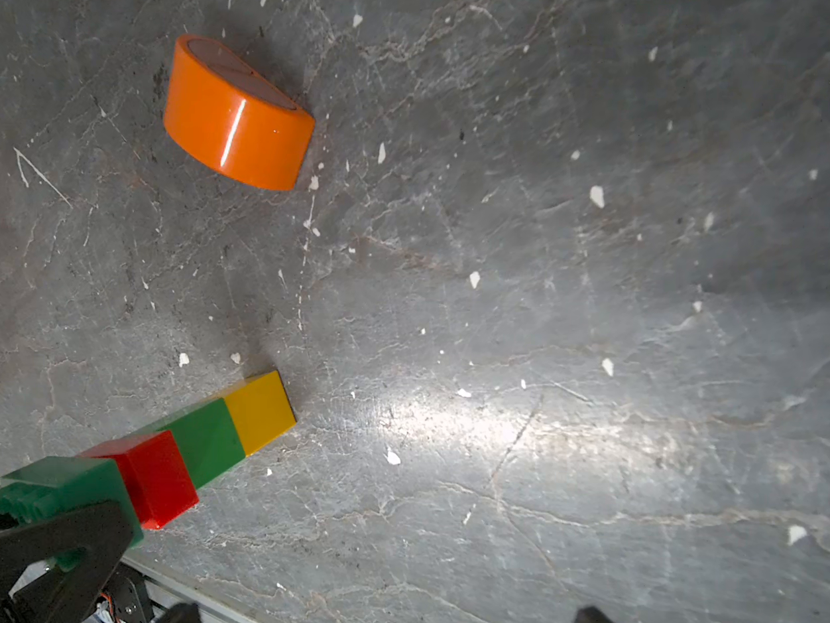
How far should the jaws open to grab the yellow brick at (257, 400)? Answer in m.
0.034 m.
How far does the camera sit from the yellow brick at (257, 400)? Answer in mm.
239 mm.
